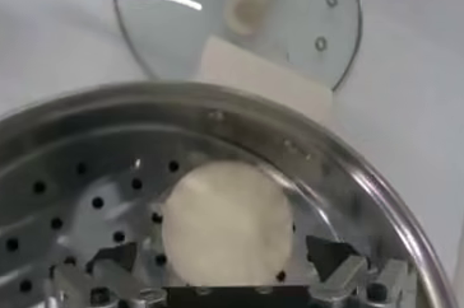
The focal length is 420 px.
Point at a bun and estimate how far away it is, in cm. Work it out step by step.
Position in the image: (224, 222)
Endpoints: (162, 223), (293, 223)
Apparent span = 293 - 162 = 131 px
True span ≈ 7.0 cm
Distance from the camera = focal length * true span / apparent span = 420 * 7.0 / 131 = 22.4 cm
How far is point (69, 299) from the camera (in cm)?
15.3
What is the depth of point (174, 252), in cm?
22.4
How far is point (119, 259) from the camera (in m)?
0.185
